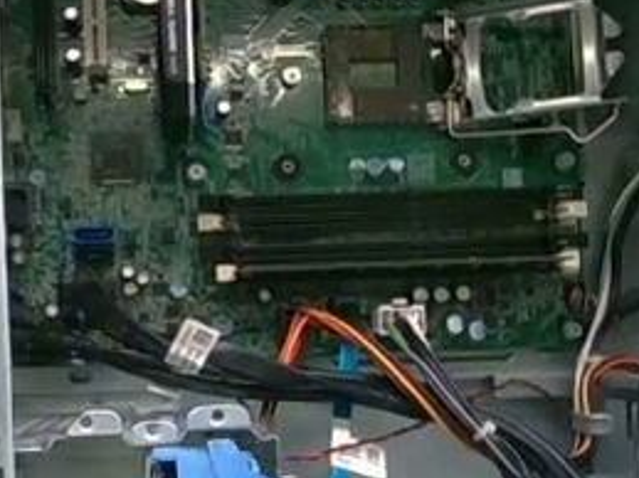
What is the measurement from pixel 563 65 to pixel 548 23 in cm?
1.9

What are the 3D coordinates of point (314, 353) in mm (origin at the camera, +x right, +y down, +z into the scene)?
(-3, 47, 398)

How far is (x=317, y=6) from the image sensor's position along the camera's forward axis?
1.409 ft

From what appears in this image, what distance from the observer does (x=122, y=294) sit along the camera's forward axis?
0.399m

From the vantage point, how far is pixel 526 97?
43.3cm

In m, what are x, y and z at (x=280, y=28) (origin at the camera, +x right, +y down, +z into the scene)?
(-0.018, -0.088, 0.426)

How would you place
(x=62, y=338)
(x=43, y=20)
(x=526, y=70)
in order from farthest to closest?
(x=526, y=70) > (x=43, y=20) > (x=62, y=338)

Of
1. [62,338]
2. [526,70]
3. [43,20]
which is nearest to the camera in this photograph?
[62,338]

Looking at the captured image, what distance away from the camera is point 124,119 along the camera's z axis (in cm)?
40.9

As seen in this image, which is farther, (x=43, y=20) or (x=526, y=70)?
(x=526, y=70)

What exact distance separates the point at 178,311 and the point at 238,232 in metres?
0.041

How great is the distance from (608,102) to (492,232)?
0.067 m

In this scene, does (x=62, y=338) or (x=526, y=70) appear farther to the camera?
(x=526, y=70)

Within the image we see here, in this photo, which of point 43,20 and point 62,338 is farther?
point 43,20

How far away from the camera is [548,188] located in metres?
0.429

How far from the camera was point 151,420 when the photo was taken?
0.261 meters

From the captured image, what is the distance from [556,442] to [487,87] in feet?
0.507

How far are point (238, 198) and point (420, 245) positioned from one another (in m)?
0.077

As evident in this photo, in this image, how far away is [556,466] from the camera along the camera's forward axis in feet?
1.164

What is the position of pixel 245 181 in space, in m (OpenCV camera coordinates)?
(-0.032, -0.024, 0.415)

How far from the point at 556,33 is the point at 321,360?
17.4 centimetres

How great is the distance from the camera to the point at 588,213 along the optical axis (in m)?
0.448

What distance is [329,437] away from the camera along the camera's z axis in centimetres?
37.9
